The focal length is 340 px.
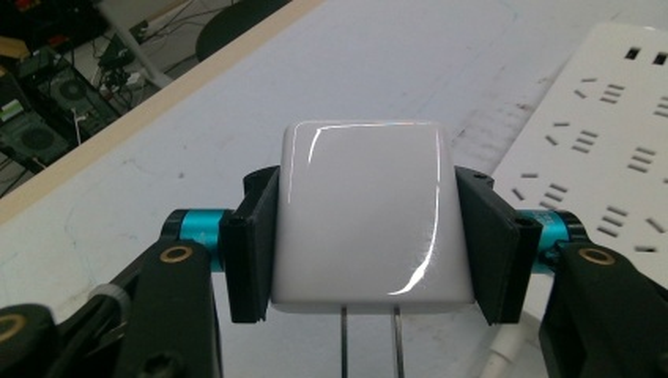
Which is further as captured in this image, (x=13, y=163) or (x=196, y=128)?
(x=13, y=163)

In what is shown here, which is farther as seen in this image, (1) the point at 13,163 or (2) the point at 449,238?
(1) the point at 13,163

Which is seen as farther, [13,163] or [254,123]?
[13,163]

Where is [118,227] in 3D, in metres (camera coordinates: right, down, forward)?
(-0.168, 0.030, 0.265)

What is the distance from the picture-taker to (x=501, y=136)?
0.235m

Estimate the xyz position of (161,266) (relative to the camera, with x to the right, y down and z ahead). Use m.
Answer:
(-0.033, 0.015, 0.064)

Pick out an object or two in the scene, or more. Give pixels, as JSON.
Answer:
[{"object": "white plug", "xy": [366, 213]}]

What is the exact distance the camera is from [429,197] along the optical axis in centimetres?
8.9

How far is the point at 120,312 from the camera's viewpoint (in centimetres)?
6.6

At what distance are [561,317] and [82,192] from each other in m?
0.354

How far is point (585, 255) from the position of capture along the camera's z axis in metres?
0.066

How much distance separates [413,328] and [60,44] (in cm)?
290.8

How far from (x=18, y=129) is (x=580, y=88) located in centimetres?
151.6

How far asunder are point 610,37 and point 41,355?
0.310 meters

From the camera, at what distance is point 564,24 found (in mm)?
287

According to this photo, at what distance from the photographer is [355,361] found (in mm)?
174

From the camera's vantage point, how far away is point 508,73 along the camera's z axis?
26.9 centimetres

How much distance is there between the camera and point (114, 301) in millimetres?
66
